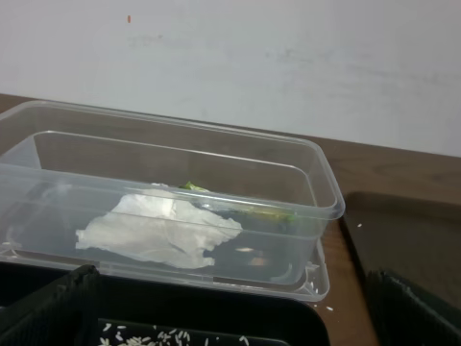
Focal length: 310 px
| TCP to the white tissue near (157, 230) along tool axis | 14.6 centimeters |
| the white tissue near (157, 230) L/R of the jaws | left |
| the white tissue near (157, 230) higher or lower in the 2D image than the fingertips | higher |
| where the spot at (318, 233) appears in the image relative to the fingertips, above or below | above |
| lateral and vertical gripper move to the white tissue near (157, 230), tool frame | left: 6.5 centimeters / down: 8.7 centimeters |
